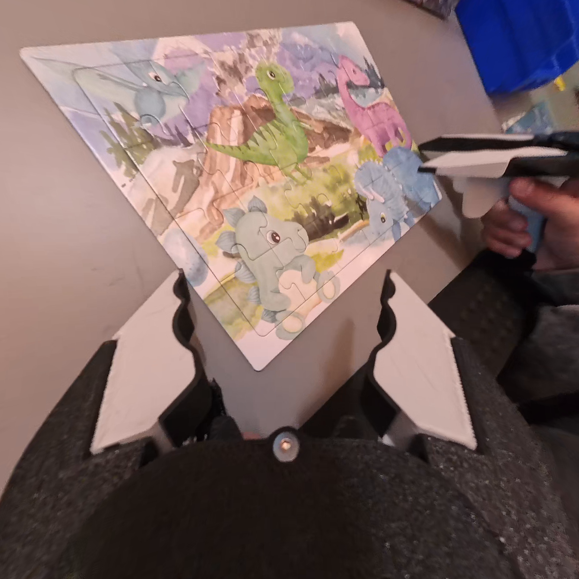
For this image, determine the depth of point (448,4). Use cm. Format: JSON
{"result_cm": 35.1}

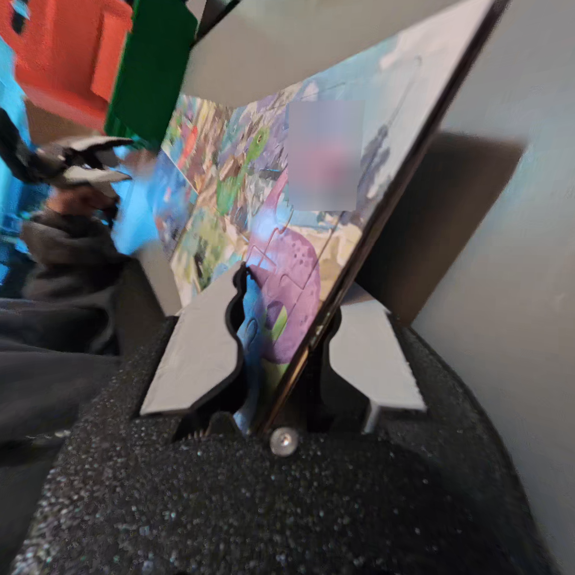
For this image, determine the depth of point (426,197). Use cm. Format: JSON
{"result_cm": 11.8}

